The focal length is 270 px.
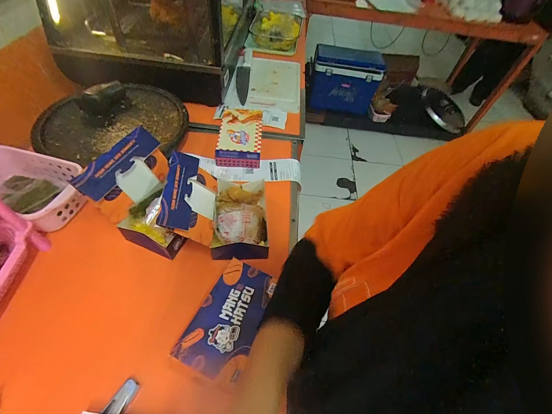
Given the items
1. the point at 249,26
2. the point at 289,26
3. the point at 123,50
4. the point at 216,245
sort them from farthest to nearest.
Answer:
1. the point at 289,26
2. the point at 249,26
3. the point at 123,50
4. the point at 216,245

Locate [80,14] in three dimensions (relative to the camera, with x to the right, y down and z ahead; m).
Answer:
(-0.509, -0.500, 0.699)

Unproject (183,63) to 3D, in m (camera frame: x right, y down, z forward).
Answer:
(-0.260, -0.404, 0.756)

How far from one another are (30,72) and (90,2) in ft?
0.858

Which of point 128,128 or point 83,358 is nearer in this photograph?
point 83,358

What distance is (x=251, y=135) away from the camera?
0.694 m

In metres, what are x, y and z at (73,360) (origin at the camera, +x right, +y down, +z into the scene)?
(-0.332, 0.251, 0.440)

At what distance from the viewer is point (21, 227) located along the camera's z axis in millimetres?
464

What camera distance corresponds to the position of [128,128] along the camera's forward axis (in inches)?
28.25

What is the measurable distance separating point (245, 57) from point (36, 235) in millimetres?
883

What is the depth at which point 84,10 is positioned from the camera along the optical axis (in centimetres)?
68.4

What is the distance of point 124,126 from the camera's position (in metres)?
0.718

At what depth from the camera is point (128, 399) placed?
37.9cm

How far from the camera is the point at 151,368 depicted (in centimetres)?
41.5

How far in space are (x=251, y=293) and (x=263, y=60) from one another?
0.935 metres

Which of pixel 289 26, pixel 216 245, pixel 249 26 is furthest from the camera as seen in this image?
pixel 289 26

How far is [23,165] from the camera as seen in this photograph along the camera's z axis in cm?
59.6

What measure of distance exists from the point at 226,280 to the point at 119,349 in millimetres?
225

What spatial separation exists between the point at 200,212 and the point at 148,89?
1.646 ft

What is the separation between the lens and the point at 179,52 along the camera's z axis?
2.511ft

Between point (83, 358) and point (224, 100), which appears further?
point (224, 100)

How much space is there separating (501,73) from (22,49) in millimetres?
1126

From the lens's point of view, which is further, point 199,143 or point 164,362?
point 199,143
